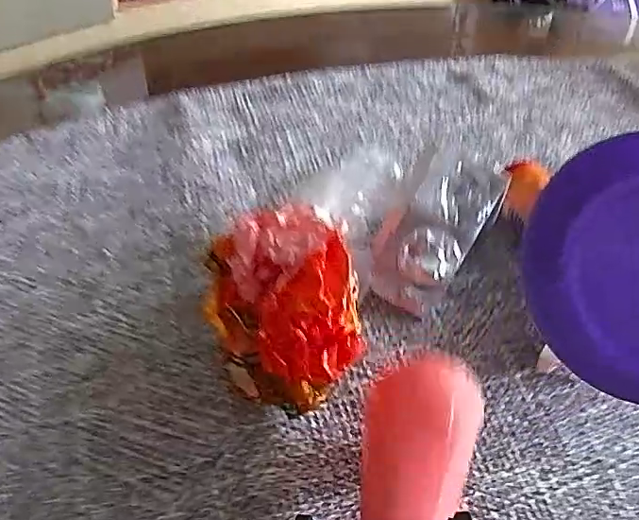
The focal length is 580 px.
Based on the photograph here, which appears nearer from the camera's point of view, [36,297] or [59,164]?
[36,297]

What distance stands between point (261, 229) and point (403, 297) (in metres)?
0.059

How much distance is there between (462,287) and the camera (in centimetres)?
23.2

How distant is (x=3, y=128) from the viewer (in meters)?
0.366

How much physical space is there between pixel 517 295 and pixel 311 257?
9.7 centimetres

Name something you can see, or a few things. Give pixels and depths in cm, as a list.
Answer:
- pink cup (413,477): 11.3 cm
- crumpled orange-red wrapper (286,307): 17.2 cm

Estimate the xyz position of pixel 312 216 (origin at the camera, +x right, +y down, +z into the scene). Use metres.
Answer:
(-0.002, -0.015, 0.196)

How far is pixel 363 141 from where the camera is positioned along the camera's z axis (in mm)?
307

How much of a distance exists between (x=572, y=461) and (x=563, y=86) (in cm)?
28.4

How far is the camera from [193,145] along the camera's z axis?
0.992 ft

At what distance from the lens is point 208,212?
0.263 m

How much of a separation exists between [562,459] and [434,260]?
3.35 inches

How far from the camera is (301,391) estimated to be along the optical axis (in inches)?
6.80

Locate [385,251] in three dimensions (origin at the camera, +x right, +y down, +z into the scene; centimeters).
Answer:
(2.4, -0.3, 21.4)

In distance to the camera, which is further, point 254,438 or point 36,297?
point 36,297

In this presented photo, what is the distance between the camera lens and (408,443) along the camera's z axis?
11.7cm

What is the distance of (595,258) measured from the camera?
0.154m

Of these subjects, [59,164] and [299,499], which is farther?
[59,164]
